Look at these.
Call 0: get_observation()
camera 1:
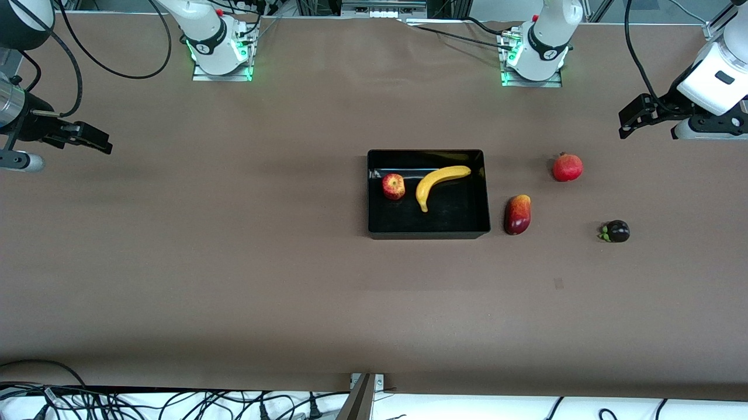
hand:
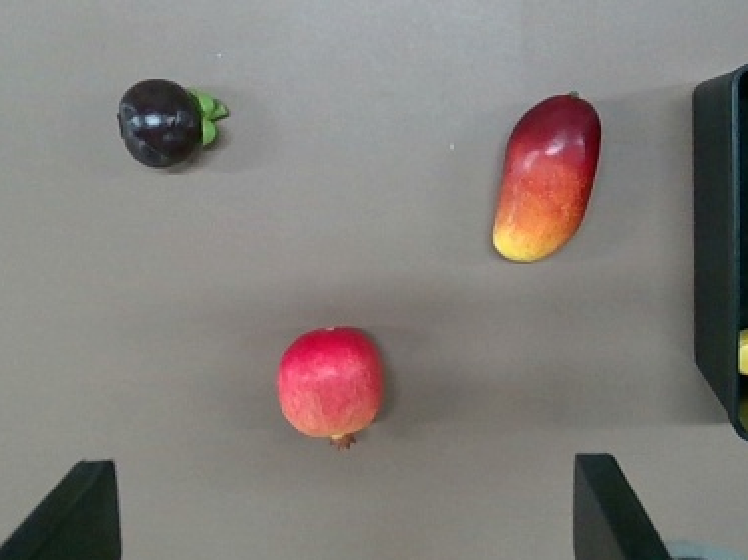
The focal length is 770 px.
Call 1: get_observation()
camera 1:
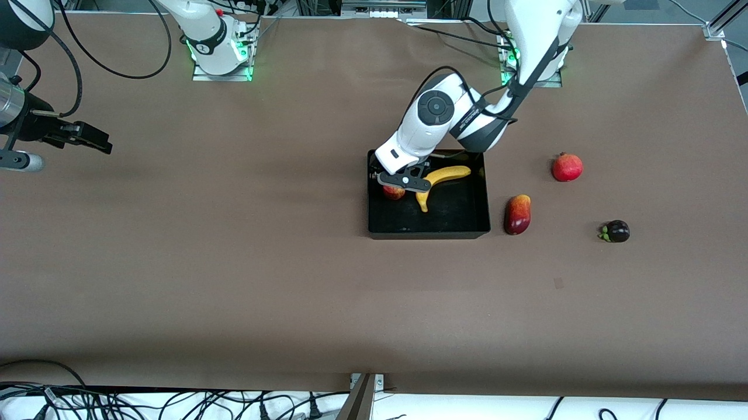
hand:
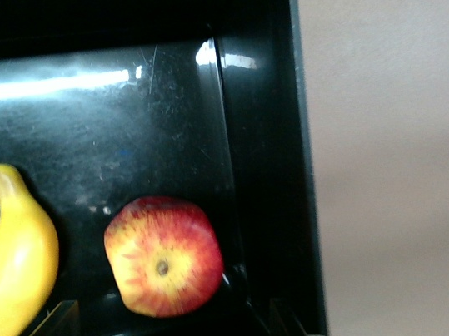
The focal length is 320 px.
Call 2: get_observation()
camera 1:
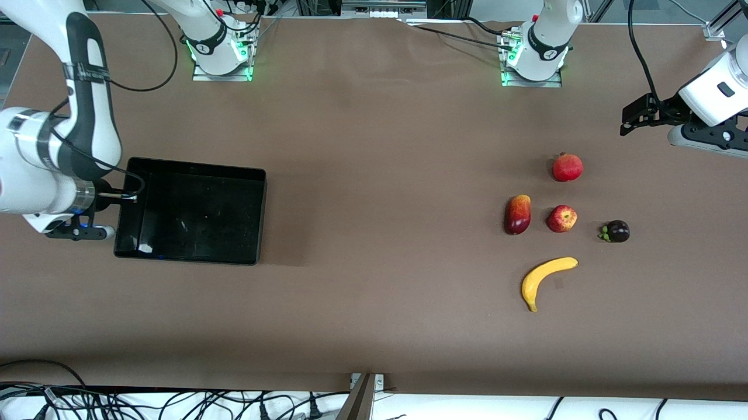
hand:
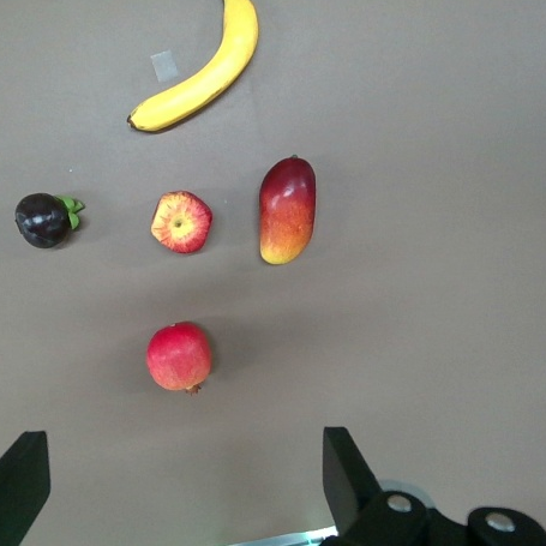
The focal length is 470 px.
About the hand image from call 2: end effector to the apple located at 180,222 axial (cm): 35.0
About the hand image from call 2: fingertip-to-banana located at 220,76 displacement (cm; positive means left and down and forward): [-1.1, -23.4, 35.9]
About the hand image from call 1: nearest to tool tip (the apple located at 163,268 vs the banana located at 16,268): apple
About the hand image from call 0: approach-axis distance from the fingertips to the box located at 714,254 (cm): 36.2
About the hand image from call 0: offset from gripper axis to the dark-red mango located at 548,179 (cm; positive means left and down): [-10.9, -3.3]
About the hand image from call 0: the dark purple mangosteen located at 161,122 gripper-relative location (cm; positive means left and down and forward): [15.1, -7.2, 36.5]
